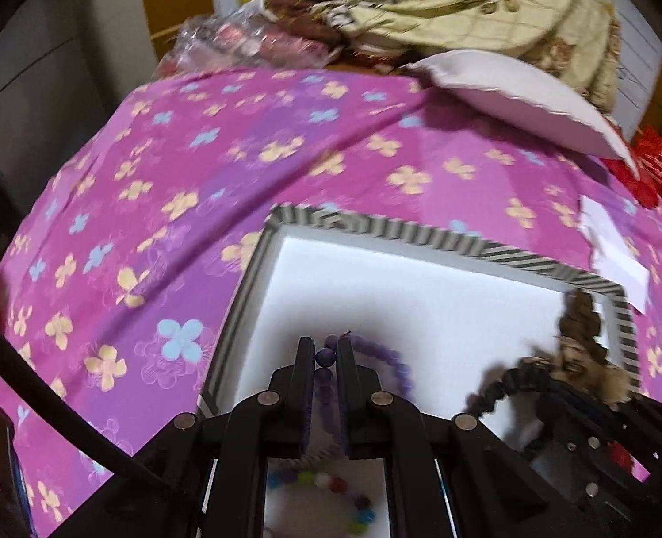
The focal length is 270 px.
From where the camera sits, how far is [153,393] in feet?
0.463

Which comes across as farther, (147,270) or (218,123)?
(218,123)

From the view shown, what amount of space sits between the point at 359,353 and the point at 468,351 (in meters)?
0.074

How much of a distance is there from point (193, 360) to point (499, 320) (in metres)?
0.215

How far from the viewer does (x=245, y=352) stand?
0.157 metres

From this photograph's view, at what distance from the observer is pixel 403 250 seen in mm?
188

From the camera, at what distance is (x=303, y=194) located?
0.761ft

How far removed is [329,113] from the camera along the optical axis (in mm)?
318

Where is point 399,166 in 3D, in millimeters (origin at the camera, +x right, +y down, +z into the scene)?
(70, -105, 258)

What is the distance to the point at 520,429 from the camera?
0.127 meters

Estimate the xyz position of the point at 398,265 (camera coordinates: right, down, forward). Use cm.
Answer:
(4.8, -0.2, 19.1)

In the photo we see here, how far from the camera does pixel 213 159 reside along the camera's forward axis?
267 mm

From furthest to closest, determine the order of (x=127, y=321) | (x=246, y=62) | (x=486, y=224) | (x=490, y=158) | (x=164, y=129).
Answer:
(x=246, y=62), (x=164, y=129), (x=490, y=158), (x=486, y=224), (x=127, y=321)

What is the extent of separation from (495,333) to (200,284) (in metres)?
0.218

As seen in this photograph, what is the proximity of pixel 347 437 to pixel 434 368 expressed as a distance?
0.107 metres

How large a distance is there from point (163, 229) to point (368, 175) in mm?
191

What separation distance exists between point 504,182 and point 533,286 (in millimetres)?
141

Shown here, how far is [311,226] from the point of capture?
0.189m

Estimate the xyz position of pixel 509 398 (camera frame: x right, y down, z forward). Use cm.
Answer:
(12.2, 8.7, 14.0)

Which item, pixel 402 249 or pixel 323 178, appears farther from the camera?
pixel 323 178

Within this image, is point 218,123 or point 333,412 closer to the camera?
point 333,412

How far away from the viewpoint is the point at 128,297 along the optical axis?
161 mm

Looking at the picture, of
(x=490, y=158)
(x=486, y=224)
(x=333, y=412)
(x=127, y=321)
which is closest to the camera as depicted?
(x=333, y=412)
